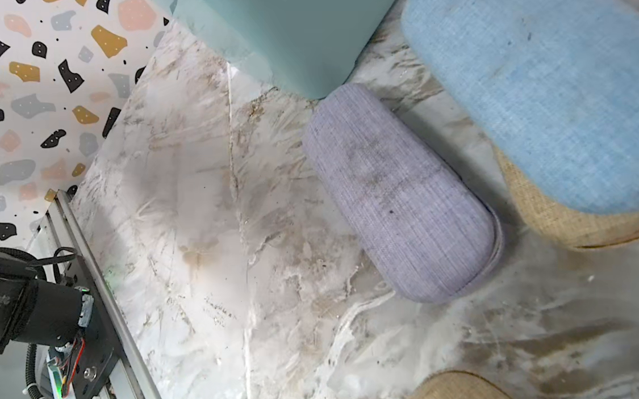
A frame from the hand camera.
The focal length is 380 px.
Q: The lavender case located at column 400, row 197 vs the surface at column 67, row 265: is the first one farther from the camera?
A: No.
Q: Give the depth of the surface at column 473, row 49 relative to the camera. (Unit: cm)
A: 18.9 centimetres.
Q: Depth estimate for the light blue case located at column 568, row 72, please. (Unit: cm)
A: 15.6 centimetres.
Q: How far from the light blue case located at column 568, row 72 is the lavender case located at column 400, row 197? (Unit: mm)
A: 84 millimetres.
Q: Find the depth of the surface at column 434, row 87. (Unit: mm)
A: 271 millimetres.
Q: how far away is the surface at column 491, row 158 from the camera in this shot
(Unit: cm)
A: 22.9 centimetres.
